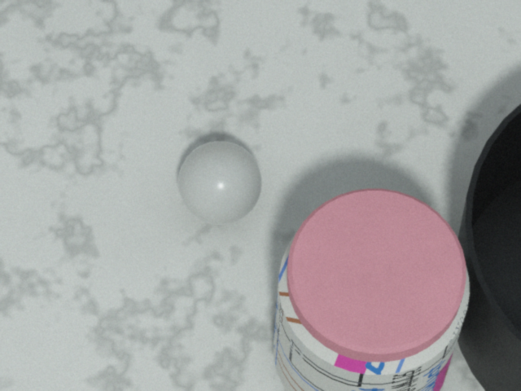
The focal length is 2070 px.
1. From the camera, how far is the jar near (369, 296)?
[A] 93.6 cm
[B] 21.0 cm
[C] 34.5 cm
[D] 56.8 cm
A
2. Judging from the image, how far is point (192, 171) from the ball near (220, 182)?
1.6 cm
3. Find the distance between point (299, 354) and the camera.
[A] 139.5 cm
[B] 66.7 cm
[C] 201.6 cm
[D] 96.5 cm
D
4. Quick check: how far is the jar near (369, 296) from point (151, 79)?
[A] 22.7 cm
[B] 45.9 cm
A
